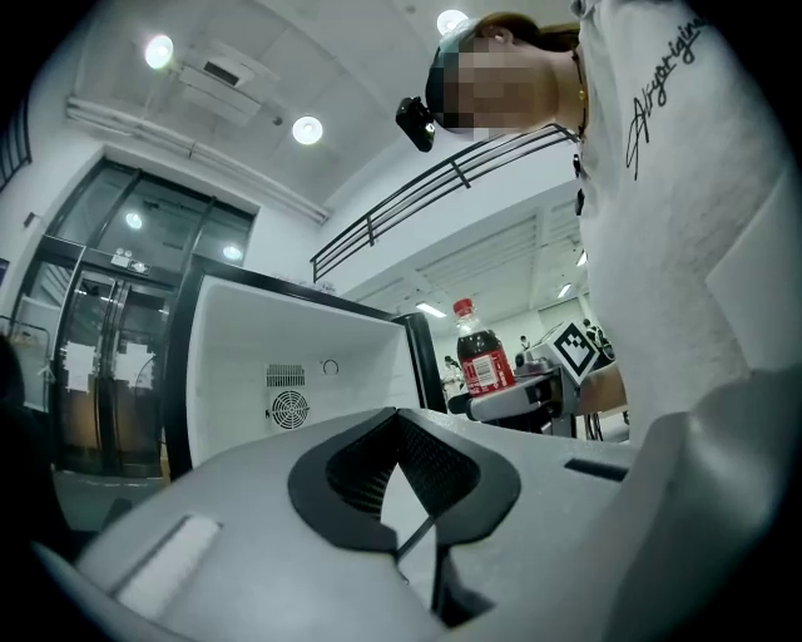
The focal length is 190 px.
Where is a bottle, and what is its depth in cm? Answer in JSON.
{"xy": [480, 351], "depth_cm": 22.8}
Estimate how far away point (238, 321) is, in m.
0.226
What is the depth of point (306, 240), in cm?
352.1
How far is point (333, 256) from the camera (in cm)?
320.6
